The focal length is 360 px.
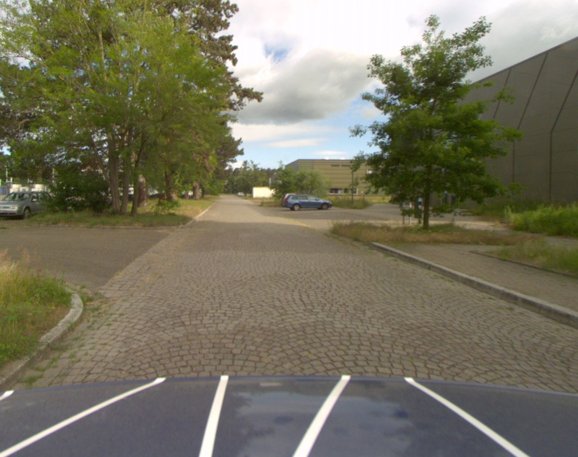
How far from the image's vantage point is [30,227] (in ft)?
45.9

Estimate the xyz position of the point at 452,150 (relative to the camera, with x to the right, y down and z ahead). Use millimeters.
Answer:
(5208, -2601, 12787)

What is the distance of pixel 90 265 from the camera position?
7.55 m

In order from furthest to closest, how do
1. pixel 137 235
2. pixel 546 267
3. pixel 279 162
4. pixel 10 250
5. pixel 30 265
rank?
1. pixel 279 162
2. pixel 137 235
3. pixel 10 250
4. pixel 546 267
5. pixel 30 265

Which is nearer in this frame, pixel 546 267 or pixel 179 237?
pixel 546 267

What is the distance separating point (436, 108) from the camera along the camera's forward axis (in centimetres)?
1334

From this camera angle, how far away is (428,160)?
11.6 metres

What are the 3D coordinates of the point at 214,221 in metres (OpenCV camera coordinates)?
(-4.30, -0.37, 19.76)

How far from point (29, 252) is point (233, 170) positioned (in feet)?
175

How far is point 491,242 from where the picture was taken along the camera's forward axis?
38.0ft

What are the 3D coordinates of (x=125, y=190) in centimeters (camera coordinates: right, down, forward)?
(-819, -185, 1662)

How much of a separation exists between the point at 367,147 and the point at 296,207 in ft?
65.1

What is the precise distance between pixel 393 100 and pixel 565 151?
49.5 feet

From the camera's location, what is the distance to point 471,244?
11361mm

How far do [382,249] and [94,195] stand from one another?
43.4 feet

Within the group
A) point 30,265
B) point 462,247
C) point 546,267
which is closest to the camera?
point 30,265

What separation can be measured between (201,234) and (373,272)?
796 centimetres

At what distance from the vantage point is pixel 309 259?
9198 mm

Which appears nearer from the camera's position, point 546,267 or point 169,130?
point 546,267

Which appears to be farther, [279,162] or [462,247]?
[279,162]

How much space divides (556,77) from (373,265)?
72.2 ft

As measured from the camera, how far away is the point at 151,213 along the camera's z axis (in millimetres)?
21344

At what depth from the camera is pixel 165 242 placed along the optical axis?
11627 mm
